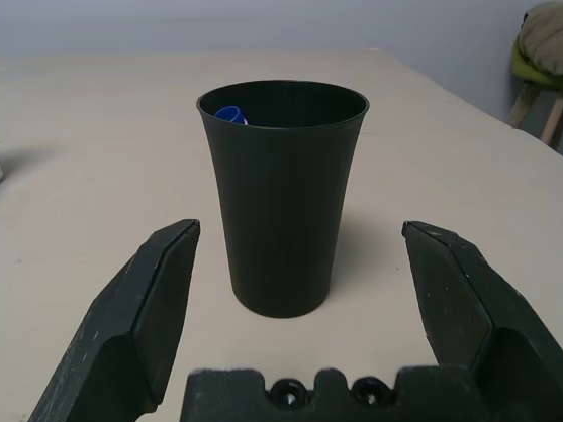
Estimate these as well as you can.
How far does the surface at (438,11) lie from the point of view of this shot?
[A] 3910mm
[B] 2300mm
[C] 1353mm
[C]
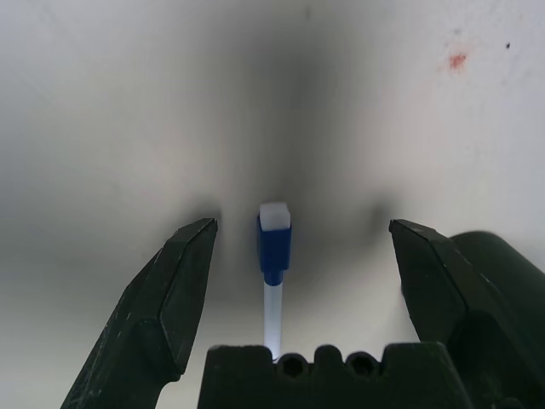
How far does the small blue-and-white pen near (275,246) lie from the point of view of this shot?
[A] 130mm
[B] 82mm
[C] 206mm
[A]
